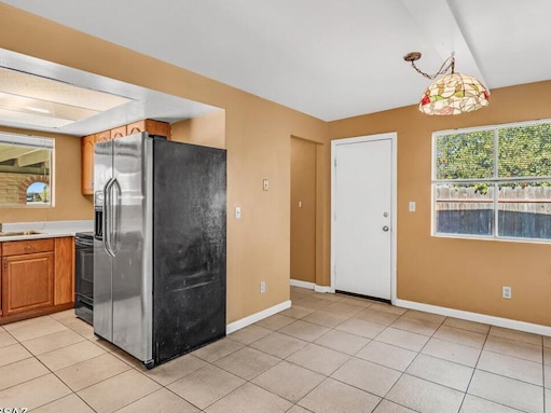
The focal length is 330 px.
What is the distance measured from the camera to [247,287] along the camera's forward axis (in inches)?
142

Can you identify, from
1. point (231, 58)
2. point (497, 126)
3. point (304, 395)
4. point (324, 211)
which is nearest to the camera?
point (304, 395)

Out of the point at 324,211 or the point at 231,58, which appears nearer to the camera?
the point at 231,58

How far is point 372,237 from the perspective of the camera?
14.4ft

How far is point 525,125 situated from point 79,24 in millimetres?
3995

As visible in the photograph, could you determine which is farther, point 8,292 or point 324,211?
point 324,211

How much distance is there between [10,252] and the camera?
3.55 m

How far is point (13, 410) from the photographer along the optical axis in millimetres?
2112

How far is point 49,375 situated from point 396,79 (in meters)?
3.82

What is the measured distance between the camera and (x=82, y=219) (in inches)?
188

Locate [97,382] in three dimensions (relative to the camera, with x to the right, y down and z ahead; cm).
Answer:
(-129, 127, 244)

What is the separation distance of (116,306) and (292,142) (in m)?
3.31

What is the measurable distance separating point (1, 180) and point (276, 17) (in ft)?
13.3

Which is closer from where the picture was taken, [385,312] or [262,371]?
[262,371]

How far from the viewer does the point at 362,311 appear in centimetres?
401

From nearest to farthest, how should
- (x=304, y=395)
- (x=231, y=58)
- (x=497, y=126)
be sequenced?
(x=304, y=395), (x=231, y=58), (x=497, y=126)

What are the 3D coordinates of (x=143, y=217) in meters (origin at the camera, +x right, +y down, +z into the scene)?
(-1.03, 0.08, 2.62)

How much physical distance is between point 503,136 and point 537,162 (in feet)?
1.34

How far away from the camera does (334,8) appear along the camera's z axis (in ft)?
6.58

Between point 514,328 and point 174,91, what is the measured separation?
4.02 m

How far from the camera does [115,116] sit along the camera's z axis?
363cm

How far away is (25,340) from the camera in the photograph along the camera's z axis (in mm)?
3149

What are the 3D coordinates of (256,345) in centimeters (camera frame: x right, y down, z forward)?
(-18, 127, 308)
